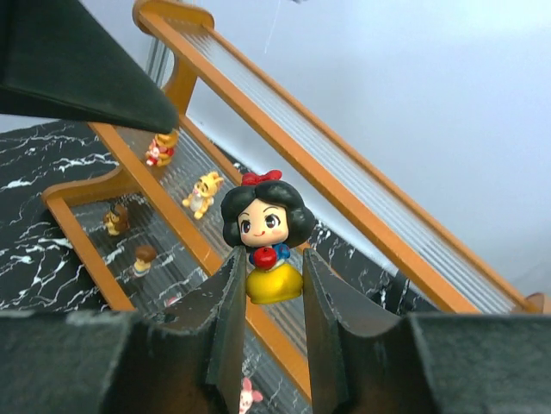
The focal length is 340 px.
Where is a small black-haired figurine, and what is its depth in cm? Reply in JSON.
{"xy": [269, 220], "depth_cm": 13.4}
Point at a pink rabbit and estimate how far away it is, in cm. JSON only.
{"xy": [250, 396], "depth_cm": 35.7}
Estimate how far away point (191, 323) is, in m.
0.069
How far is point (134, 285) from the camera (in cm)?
45.5
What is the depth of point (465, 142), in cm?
59.9
